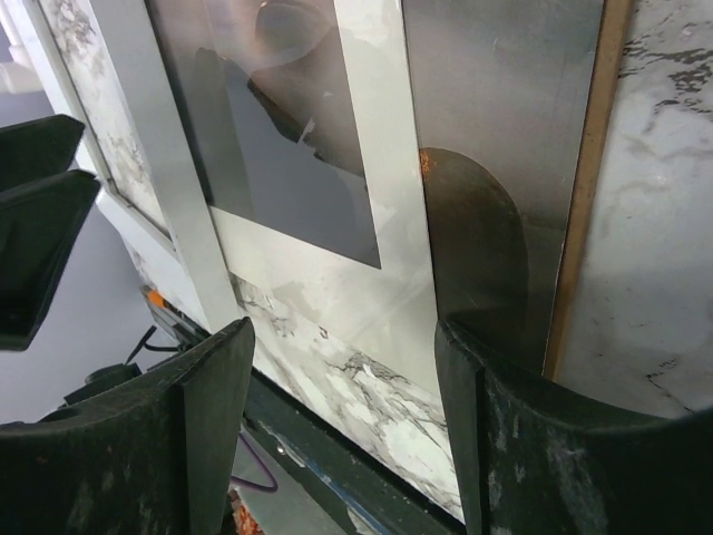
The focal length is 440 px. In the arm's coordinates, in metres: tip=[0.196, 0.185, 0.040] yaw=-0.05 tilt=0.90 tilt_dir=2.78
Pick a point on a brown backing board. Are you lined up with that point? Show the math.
Brown backing board: at (609, 30)
Where the gripper would land if it went straight down: (400, 294)
Offset right in the picture ≈ 0.049 m
Offset up in the picture ≈ 0.092 m
Picture right, in the arm's axes = (cos(yaw), sin(yaw)) = (cos(-0.05), sin(-0.05)) = (0.999, -0.050)
Picture up, in the arm's axes = (-sin(yaw), cos(yaw)) = (0.050, 0.999)
Move = offset right · picture right + offset up · picture up = 0.049 · (0.999, -0.050) + 0.092 · (0.050, 0.999) = (0.054, 0.089) m
Goal = tip + move = (0.196, 0.185) + (0.054, 0.089) = (0.250, 0.274) m
Length of the move = √(0.054² + 0.089²) = 0.104 m
Lined up (within 0.02 m)? 0.104 ≥ 0.02, so no
